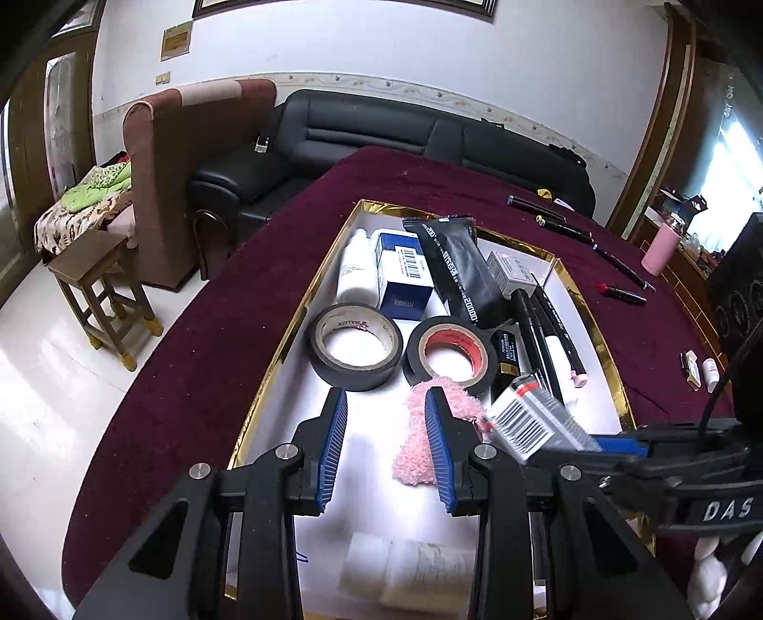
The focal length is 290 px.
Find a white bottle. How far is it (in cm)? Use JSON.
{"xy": [358, 283], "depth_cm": 19.6}
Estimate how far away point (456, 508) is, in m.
0.063
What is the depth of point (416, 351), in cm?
17.6
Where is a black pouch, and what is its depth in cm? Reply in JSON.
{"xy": [465, 285], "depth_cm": 21.6}
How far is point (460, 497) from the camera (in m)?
0.063
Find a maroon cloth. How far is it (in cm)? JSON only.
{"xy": [181, 414], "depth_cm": 13.1}
